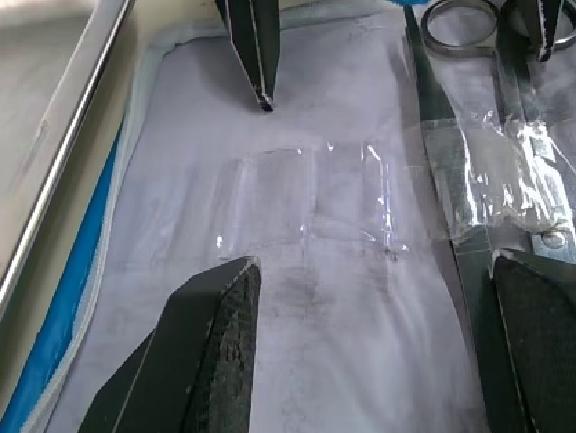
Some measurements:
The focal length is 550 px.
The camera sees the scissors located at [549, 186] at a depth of 11.8 cm.
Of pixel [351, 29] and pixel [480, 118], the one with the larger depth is pixel [351, 29].
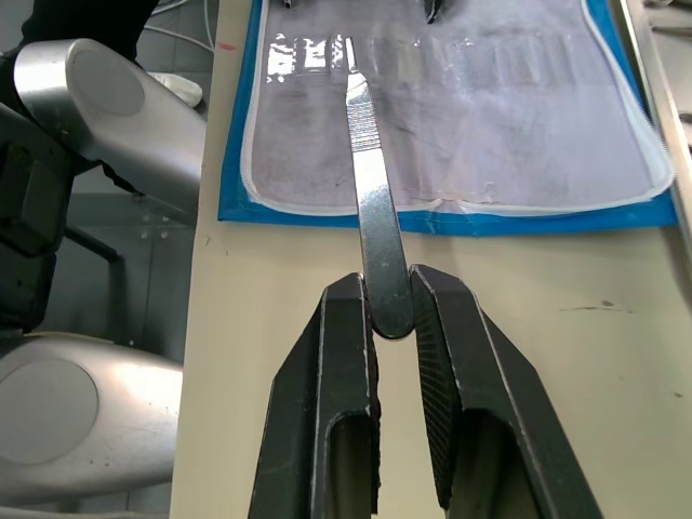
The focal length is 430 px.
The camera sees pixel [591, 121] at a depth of 19.6 cm.
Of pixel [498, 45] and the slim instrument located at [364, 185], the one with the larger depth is pixel [498, 45].
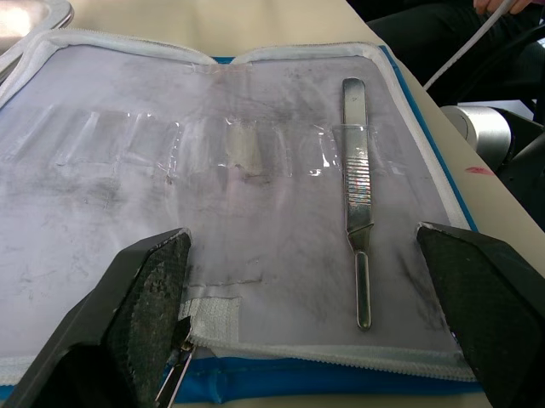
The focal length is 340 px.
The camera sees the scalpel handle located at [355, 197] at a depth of 10.7 cm.
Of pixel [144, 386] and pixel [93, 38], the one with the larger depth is pixel [93, 38].
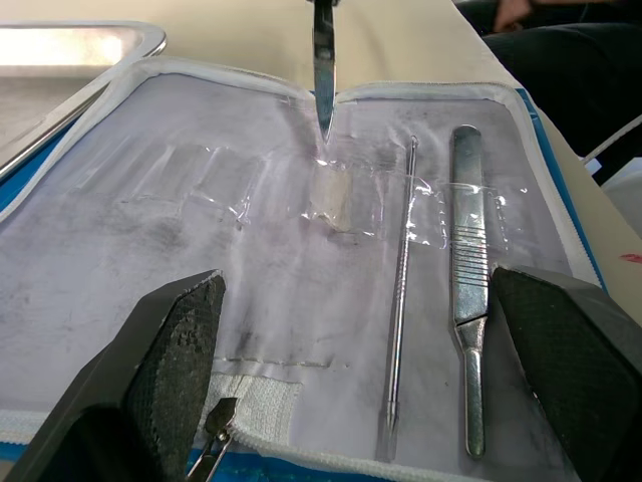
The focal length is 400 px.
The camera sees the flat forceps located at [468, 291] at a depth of 10.0 cm.
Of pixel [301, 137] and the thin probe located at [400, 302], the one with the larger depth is pixel [301, 137].
